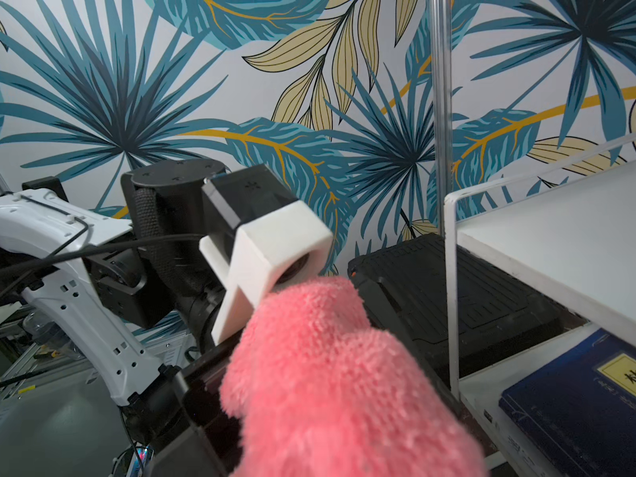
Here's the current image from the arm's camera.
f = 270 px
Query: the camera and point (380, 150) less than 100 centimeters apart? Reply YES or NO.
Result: YES
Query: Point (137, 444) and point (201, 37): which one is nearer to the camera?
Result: Point (137, 444) is closer.
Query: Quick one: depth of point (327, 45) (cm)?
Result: Its depth is about 59.6 centimeters.
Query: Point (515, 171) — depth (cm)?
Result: About 57.8 centimeters.
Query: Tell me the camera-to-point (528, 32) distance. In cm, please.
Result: Looks like 48.0 centimeters.
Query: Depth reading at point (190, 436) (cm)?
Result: The camera is 9.2 centimeters from point (190, 436).
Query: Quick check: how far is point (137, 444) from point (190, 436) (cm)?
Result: 2.6 centimeters or so.
